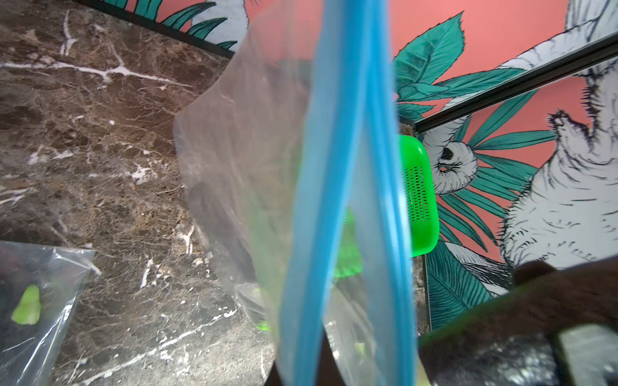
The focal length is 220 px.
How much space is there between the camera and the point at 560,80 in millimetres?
503

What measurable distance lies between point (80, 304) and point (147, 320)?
0.275 ft

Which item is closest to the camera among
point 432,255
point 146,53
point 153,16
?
point 146,53

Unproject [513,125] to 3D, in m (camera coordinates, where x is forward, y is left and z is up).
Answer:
(0.569, -0.555, 0.151)

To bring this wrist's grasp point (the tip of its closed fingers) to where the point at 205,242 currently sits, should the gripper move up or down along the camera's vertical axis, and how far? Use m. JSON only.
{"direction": "down", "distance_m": 0.033}

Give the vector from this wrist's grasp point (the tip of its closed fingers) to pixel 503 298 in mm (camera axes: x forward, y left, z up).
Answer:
(-6, -83, 7)

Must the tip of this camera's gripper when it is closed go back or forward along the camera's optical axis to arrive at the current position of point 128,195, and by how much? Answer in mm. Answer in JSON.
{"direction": "forward", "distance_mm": 240}

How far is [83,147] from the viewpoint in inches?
12.54

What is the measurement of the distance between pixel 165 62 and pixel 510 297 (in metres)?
0.51

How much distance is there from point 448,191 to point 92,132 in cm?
87.0

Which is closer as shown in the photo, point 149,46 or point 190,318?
point 190,318

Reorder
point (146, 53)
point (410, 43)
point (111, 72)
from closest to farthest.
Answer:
point (111, 72), point (146, 53), point (410, 43)

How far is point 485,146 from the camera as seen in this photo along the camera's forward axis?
61.9 cm

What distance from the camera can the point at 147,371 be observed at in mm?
315

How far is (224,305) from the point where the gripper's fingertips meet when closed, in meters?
0.34

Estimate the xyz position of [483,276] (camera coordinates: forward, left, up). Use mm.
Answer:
(583, -487, -226)

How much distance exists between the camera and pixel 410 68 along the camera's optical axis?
53.7 centimetres

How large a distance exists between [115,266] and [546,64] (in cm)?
94.2

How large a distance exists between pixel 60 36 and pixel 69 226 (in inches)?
10.55

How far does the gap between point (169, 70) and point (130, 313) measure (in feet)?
1.24

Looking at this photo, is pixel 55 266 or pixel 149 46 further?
pixel 149 46

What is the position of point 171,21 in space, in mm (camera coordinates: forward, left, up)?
(419, 255, 300)

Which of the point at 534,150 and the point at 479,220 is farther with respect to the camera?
the point at 479,220

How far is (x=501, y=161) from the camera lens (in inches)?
22.92

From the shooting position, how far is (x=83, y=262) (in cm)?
29.7

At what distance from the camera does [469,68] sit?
53.1cm

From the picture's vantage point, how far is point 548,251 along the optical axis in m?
0.48
